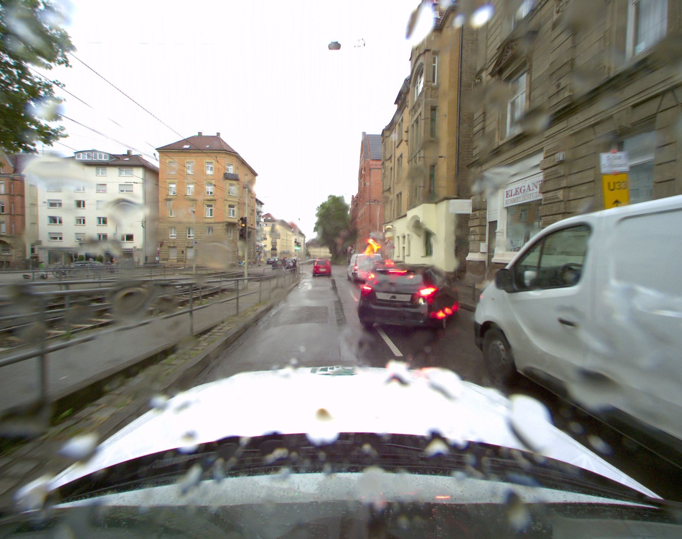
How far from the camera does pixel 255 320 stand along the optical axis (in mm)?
6776

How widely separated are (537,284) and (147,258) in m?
58.2

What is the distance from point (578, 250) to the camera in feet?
7.81

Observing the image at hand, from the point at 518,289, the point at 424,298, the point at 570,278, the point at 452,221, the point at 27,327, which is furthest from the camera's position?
the point at 452,221

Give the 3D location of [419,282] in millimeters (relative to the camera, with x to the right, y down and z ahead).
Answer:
(1510, 243, 5605)

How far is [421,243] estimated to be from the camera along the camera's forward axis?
20.6 m

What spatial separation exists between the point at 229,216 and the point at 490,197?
43.7m

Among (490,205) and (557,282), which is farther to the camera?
(490,205)

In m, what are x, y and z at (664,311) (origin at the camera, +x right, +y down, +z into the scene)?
(1.94, 0.25, 1.80)

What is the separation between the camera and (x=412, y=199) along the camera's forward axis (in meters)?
20.1

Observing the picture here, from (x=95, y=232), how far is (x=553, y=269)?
62139mm

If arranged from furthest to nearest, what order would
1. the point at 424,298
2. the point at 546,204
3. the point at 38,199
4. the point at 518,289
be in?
1. the point at 38,199
2. the point at 546,204
3. the point at 424,298
4. the point at 518,289

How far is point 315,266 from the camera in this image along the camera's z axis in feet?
82.4

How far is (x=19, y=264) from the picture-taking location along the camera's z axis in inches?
1824

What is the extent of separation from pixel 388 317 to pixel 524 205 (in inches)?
355

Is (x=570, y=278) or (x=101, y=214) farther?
(x=101, y=214)

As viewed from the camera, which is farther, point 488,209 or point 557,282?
point 488,209

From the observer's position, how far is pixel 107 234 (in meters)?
46.8

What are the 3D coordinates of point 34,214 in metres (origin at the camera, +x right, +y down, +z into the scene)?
(-54.38, -9.59, 48.29)

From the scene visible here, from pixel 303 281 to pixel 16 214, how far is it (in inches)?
2344

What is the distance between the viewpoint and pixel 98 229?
46.6m

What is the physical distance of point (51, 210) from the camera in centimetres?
4611

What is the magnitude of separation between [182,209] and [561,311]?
177ft
